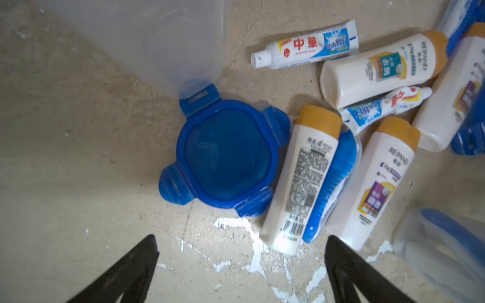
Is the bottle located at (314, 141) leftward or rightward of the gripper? Right
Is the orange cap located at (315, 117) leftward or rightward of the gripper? Right
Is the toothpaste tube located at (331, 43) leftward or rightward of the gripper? Right
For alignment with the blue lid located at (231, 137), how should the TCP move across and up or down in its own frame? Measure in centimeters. Left: 0.8 centimeters, up: 3.1 centimeters
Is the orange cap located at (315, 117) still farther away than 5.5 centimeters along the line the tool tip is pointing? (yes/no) Yes
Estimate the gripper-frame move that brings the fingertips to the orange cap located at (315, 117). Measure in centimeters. Right: 6.3 centimeters, up: 4.6 centimeters, forward: 7.7 centimeters
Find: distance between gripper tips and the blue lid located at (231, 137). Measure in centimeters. 8.0 centimeters
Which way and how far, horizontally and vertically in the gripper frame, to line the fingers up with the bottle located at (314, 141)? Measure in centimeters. Right: 6.1 centimeters, up: 3.0 centimeters
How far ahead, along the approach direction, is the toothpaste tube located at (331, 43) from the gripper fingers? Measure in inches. 4.5 inches
